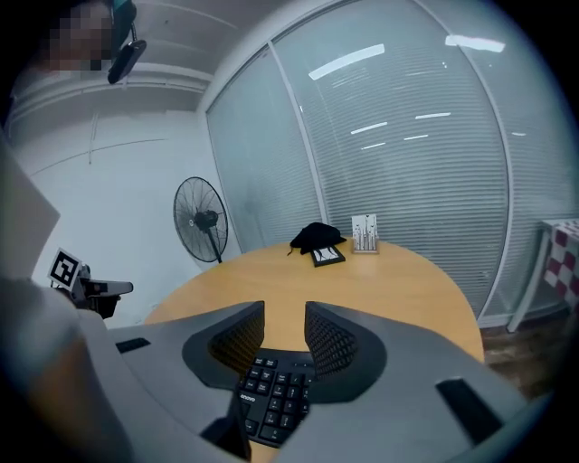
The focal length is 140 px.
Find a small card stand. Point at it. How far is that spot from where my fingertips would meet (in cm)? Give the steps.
Where the fingertips would meet: pixel (281, 296), depth: about 10.7 cm
Small card stand: pixel (365, 234), depth: about 46.6 cm
Ahead = object depth - fingertip depth = 46.6 - 10.7 = 35.9 cm
Right of the fingertips: about 28.9 cm
Down from the fingertips: about -4.3 cm
Straight-line distance = sqrt(ahead^2 + right^2 + down^2) = sqrt(35.9^2 + 28.9^2 + (-4.3)^2) = 46.3 cm
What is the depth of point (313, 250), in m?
0.597
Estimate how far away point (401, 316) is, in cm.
18.8
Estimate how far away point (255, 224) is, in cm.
125.4
